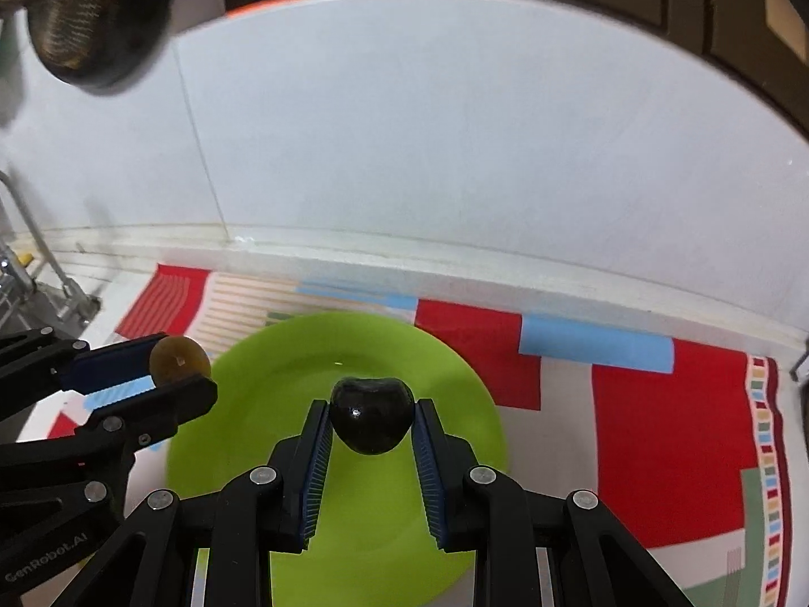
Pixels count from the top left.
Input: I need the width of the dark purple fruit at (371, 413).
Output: 0.028 metres
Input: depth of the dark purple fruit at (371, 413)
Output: 0.106 metres
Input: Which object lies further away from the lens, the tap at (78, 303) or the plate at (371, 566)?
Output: The tap
